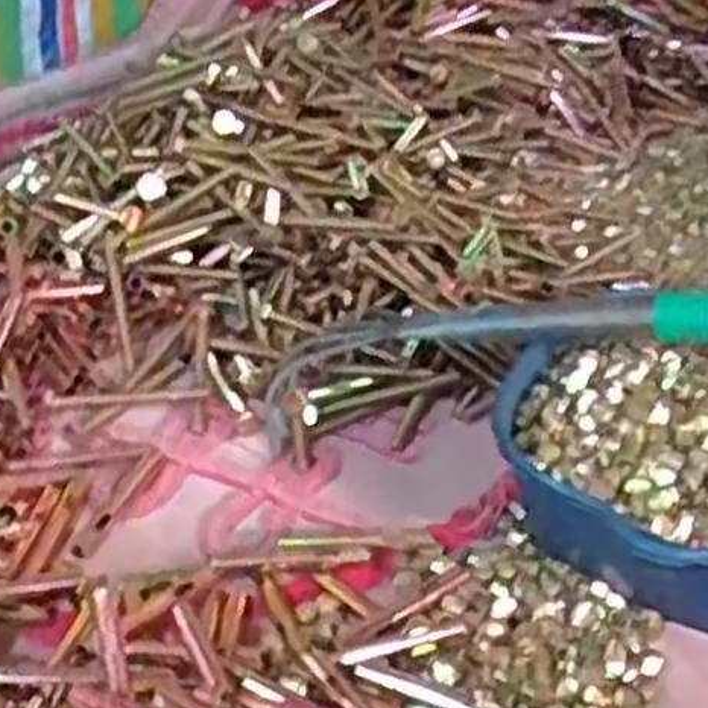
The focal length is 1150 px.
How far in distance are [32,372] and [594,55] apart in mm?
679

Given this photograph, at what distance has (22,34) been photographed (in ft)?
4.01

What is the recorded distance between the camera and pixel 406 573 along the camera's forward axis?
611mm

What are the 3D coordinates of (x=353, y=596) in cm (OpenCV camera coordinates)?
(0.0, 12.9, 60.2)

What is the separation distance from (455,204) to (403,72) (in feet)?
0.88

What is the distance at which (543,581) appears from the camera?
58.5 cm

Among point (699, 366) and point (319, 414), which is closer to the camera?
point (699, 366)

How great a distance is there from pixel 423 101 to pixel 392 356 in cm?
38.9

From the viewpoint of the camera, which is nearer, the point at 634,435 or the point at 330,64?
the point at 634,435

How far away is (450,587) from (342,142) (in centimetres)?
42.2

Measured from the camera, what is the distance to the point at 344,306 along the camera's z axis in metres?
0.80

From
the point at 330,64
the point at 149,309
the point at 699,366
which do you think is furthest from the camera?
the point at 330,64

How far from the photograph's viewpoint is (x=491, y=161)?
0.99 meters

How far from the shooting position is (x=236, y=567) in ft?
2.02

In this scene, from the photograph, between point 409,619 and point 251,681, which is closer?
point 251,681

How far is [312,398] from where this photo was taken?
2.371 ft

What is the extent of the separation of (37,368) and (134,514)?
0.430 feet

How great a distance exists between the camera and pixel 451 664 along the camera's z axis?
532 millimetres

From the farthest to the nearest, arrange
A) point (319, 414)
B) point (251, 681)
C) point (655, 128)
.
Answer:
point (655, 128)
point (319, 414)
point (251, 681)

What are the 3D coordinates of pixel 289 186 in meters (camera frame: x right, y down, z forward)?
(-0.045, -0.117, 0.824)

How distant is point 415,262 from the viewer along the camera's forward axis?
0.80 m

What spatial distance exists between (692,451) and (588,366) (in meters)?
0.08

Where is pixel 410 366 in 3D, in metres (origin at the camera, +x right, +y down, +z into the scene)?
(0.038, 0.009, 0.751)
